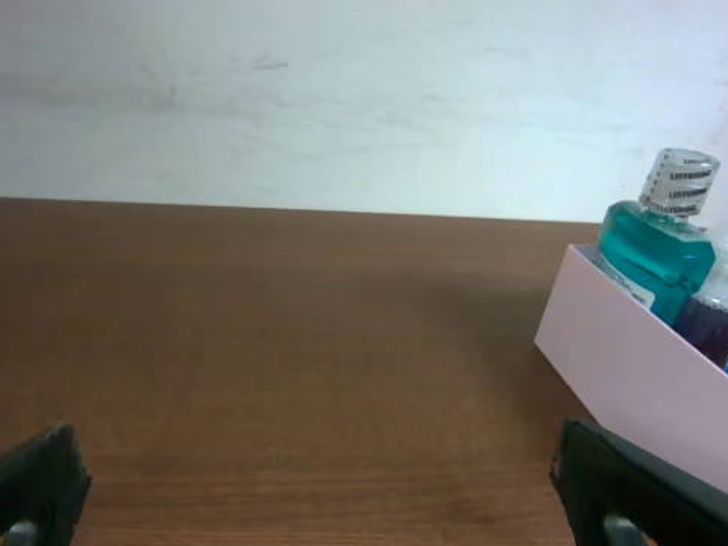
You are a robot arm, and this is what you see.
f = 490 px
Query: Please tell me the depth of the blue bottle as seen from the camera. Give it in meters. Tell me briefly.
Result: 0.300 meters, roughly.
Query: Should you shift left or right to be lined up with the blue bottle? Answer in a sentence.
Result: For the blue bottle, it's right.
